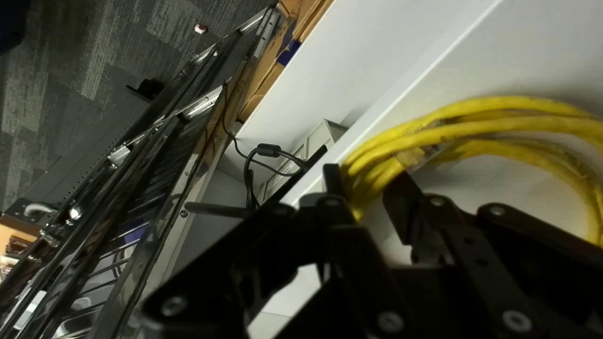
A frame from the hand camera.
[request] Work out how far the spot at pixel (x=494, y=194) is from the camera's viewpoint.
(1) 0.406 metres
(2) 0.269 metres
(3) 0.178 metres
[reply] (3) 0.178 metres
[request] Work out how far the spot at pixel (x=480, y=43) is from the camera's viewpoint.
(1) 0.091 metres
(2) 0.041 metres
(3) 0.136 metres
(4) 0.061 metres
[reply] (3) 0.136 metres
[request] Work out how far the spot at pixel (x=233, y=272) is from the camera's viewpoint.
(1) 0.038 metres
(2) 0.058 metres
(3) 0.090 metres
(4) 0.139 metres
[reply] (3) 0.090 metres
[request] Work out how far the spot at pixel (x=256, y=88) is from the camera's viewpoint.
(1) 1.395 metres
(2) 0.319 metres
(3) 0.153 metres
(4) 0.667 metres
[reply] (4) 0.667 metres
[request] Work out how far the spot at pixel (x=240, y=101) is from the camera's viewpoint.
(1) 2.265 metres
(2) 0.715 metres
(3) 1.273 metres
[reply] (2) 0.715 metres
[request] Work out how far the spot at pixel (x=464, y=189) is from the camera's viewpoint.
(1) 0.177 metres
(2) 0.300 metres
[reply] (1) 0.177 metres
